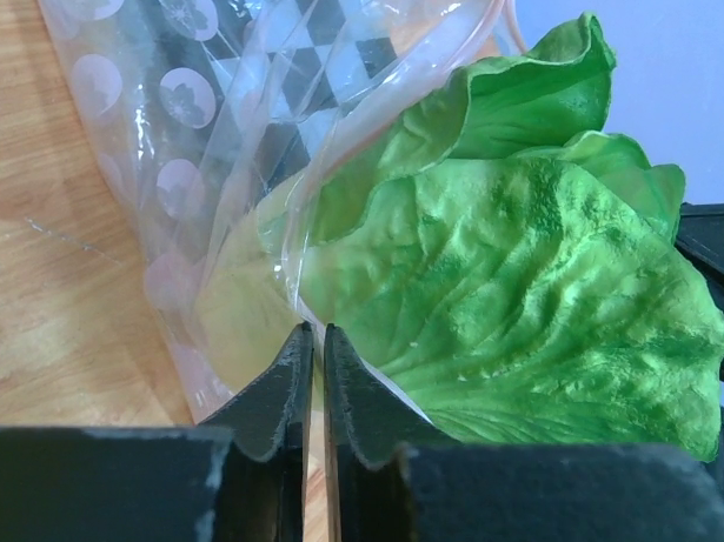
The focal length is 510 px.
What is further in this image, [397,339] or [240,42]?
[240,42]

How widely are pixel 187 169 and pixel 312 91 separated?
3.40 inches

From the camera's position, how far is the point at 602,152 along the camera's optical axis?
16.2 cm

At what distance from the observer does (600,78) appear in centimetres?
16.3

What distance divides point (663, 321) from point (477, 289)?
54mm

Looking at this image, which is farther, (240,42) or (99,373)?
(240,42)

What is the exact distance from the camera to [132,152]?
0.227m

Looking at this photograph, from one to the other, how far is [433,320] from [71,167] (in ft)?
0.589

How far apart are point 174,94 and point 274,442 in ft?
0.679

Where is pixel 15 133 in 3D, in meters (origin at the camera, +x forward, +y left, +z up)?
(0.207, 0.149, 0.060)

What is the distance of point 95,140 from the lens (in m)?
0.224

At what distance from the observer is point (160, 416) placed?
230mm

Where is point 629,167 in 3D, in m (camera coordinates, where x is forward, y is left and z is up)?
(0.165, -0.083, 0.032)

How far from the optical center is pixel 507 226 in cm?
14.9

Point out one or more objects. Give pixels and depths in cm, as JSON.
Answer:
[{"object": "zip-top bag", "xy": [168, 108], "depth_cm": 23.0}]

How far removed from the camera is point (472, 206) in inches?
5.88

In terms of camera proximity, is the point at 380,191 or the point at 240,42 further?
the point at 240,42

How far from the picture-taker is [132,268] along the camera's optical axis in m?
0.232
